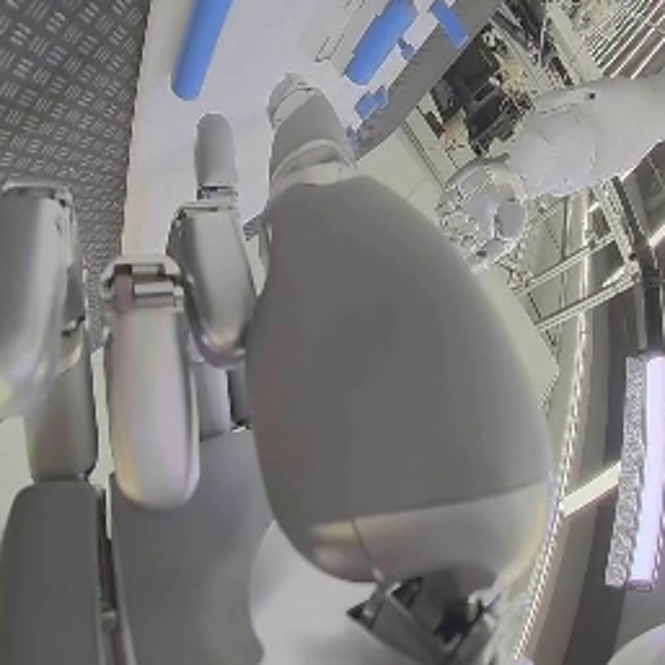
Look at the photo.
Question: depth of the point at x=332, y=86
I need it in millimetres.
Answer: 265

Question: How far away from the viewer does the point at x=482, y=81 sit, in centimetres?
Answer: 139.0

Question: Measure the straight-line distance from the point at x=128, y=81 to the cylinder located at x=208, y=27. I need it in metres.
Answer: 0.047

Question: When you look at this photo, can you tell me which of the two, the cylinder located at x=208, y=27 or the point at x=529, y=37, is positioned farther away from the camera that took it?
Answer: point at x=529, y=37

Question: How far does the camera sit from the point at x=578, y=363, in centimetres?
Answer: 192.5

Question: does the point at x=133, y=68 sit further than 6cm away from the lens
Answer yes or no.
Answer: yes

